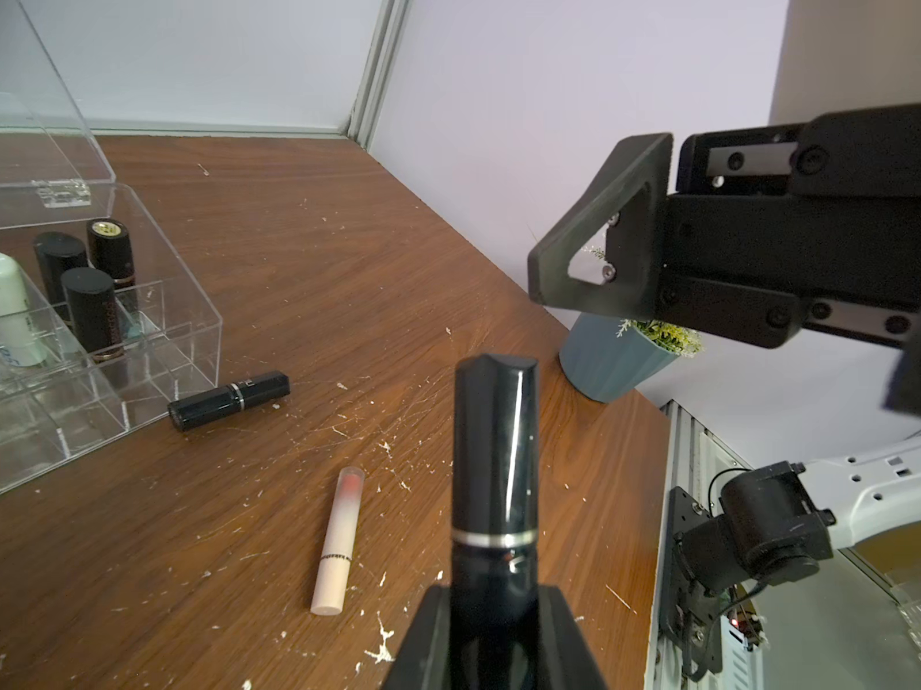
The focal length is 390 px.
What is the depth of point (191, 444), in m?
0.26
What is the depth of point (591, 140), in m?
0.55
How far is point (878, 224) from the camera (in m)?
0.12
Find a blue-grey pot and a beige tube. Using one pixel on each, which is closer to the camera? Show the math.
Blue-grey pot: pixel (605, 363), depth ≈ 49.4 cm
Beige tube: pixel (333, 573), depth ≈ 24.3 cm
Comparison: 24.3 < 49.4
Closer: beige tube
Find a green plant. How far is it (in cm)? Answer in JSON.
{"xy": [674, 338], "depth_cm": 46.7}
